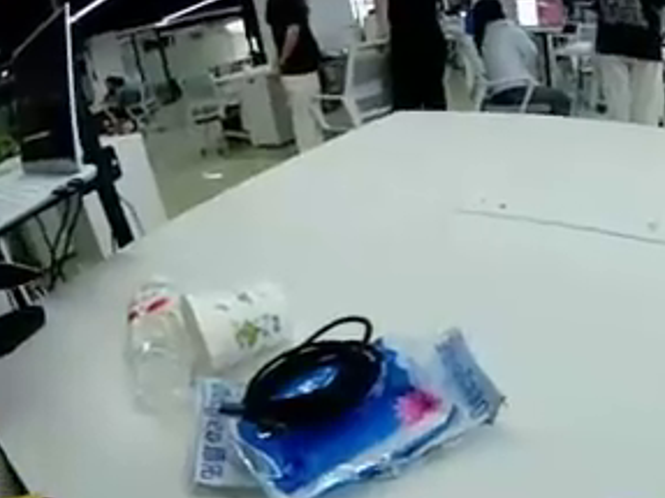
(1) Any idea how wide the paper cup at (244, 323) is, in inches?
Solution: approximately 2.2in
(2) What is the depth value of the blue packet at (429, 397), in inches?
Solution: approximately 12.7in
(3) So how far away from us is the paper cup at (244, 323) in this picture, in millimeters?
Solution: approximately 391mm
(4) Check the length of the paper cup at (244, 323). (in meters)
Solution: approximately 0.081m
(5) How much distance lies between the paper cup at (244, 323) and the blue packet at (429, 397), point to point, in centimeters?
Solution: approximately 15.9cm
